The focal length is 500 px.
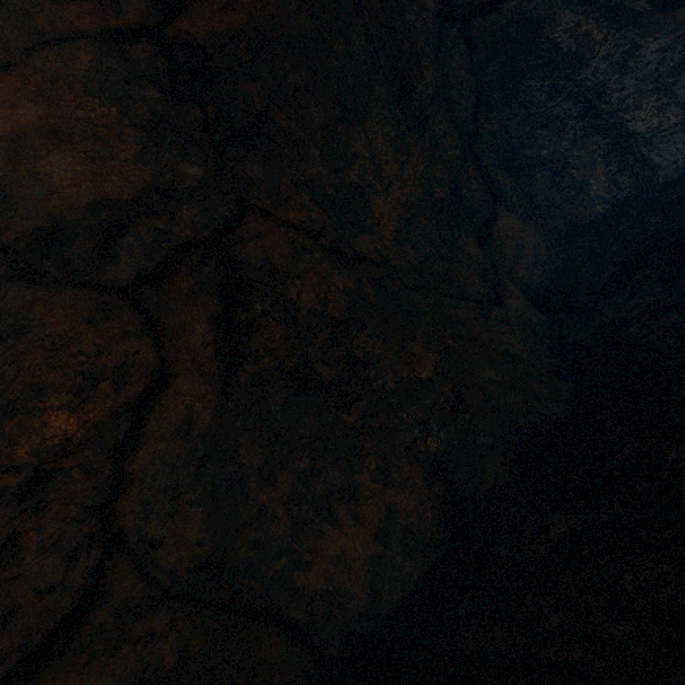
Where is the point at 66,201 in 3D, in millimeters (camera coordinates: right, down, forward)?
(-1675, -859, 2964)

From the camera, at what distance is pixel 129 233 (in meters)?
3.15

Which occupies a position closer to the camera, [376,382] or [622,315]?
[376,382]

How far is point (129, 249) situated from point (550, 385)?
3.06m

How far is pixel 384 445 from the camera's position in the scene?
3550 mm

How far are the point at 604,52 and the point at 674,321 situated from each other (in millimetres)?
4492

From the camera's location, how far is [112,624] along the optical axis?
2408 millimetres

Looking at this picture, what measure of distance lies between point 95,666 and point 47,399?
3.75 ft

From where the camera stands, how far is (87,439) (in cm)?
251

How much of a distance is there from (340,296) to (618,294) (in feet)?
9.29

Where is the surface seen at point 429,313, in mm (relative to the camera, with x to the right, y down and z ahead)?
(729, -259, 4213)

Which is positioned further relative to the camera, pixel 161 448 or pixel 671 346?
pixel 671 346

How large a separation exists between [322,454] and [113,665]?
4.89ft

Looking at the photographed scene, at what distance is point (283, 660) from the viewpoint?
8.12 ft

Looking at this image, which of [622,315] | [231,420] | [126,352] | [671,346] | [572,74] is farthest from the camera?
[572,74]

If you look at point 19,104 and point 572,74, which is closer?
point 19,104

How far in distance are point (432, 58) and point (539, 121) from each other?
2616 millimetres

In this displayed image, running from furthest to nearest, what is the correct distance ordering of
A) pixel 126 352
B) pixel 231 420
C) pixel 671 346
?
pixel 671 346
pixel 231 420
pixel 126 352

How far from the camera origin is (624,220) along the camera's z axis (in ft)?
20.4

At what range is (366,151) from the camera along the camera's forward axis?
195 inches

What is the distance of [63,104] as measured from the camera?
2.98 metres

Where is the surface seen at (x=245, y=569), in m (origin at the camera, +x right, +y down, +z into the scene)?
(-0.51, 1.19, 2.84)

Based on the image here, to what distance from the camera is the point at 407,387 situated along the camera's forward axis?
3.65 metres
